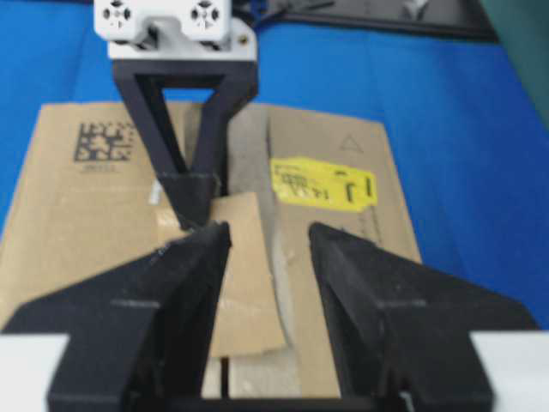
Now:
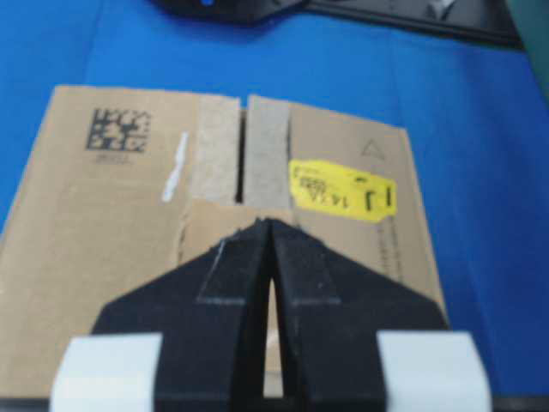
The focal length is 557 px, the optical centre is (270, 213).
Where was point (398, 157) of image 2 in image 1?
[376, 149]
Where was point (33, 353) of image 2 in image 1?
hidden
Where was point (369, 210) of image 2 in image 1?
[350, 201]
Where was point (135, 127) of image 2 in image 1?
[120, 137]
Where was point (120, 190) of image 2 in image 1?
[109, 198]
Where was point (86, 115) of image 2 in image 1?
[72, 130]
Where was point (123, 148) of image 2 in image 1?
[110, 158]
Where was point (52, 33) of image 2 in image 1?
[39, 59]
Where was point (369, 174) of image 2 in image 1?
[348, 167]
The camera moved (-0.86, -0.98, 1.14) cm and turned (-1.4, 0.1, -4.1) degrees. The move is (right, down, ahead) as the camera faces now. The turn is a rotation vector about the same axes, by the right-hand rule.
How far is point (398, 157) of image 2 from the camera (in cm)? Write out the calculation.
Match in image 1: (376, 149)
Lens distortion: small
Without the rotation = (376, 149) rotated by (1.4, -0.1, 4.1) degrees = (380, 143)
Disparity in x = 380 − 398 = -18 px
Pixels from centre = 380 − 270 = 110 px
Depth = (focal length × move right − pixels from centre × move ahead) ÷ disparity = (557 × (-0.86) − 110 × 1.14) ÷ (-18) = (-479.02 − 125.4) ÷ (-18) = -604.42 ÷ (-18) = 33.6 cm
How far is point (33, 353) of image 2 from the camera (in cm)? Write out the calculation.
Match in image 1: hidden, so can't triangulate
Estimated depth ≈ 22.0 cm
